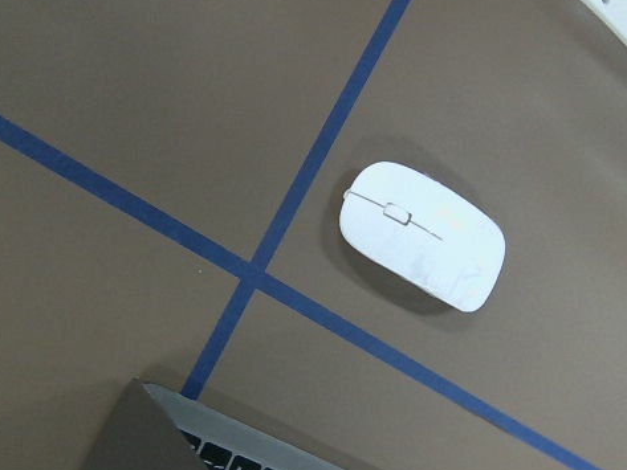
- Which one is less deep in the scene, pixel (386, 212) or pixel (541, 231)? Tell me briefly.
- Out of pixel (386, 212) and pixel (541, 231), closest to the camera is pixel (386, 212).
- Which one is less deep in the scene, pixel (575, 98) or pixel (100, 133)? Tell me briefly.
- Out of pixel (575, 98) and pixel (100, 133), closest to the camera is pixel (100, 133).
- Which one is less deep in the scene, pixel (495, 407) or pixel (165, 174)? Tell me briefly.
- Out of pixel (495, 407) and pixel (165, 174), closest to the camera is pixel (165, 174).
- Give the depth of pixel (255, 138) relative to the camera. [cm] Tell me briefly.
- Looking through the camera, pixel (255, 138) is about 32.7 centimeters away.
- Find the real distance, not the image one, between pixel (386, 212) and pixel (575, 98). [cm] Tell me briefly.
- From pixel (386, 212) to pixel (575, 98) it is 17.3 centimeters.
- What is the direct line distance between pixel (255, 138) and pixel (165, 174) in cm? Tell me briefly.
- In the real scene, pixel (255, 138) and pixel (165, 174) are separated by 5.2 centimeters, point to point.
